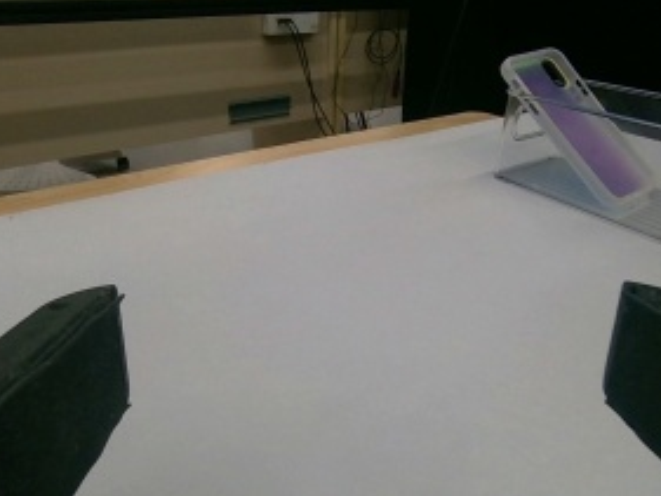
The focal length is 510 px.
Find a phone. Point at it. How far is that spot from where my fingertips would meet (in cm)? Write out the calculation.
Where the fingertips would meet: at (354, 306), depth ≈ 11.4 cm
Phone: at (546, 85), depth ≈ 41.5 cm
Forward = object depth - fingertip depth = 41.5 - 11.4 = 30.1 cm
Right of the fingertips ≈ 18.3 cm
Down from the fingertips ≈ -16.0 cm
Straight-line distance = √(forward² + right² + down²) = √(30.1² + 18.3² + (-16.0)²) = 38.7 cm
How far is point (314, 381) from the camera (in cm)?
22.6
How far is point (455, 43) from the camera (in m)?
1.282
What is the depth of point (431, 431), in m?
0.202
